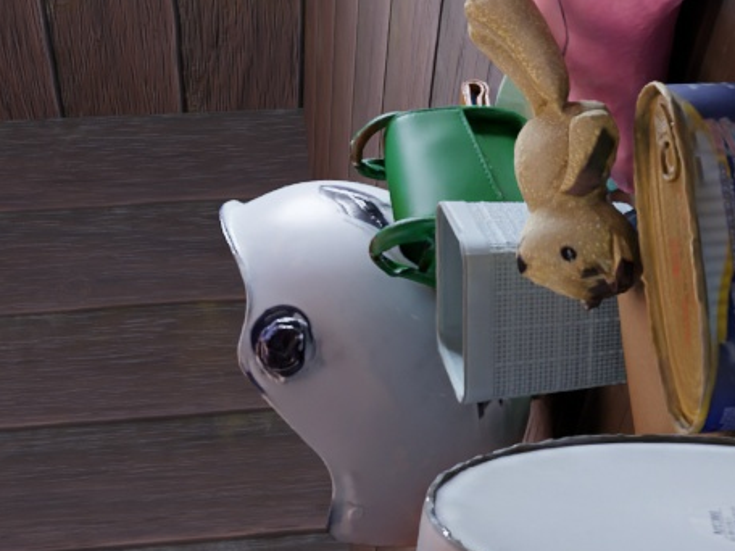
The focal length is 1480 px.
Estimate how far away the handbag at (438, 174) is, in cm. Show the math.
Endpoints: (432, 107), (432, 286)
True size ≈ 10.9 cm
Size in pixels = 286 - 107 = 179 px
Depth = focal length * true size / size in pixels = 1480 * 10.9 / 179 = 90.1 cm
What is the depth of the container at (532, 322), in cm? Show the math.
Endpoints: (508, 202), (508, 400)
True size ≈ 10.6 cm
Size in pixels = 400 - 202 = 198 px
Depth = focal length * true size / size in pixels = 1480 * 10.6 / 198 = 79.2 cm
